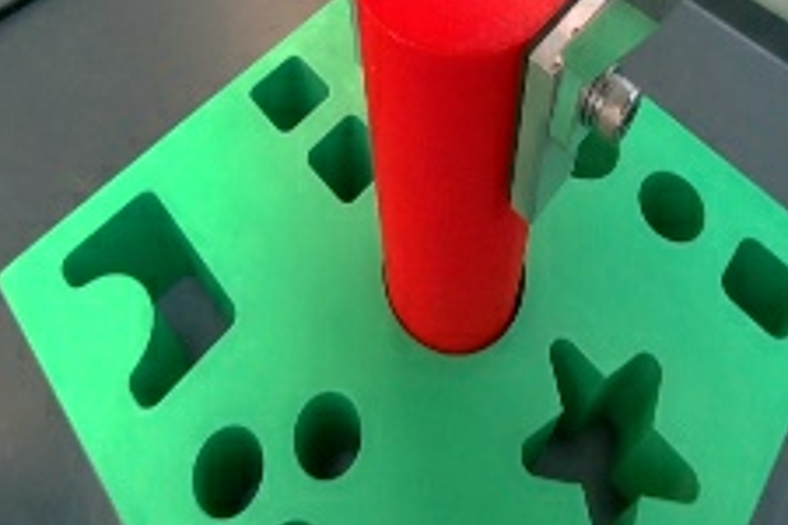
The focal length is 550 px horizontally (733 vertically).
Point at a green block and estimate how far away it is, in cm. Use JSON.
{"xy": [295, 477], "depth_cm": 16.9}
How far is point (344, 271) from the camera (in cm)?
19.9
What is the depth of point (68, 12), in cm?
31.3
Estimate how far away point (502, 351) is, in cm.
18.8
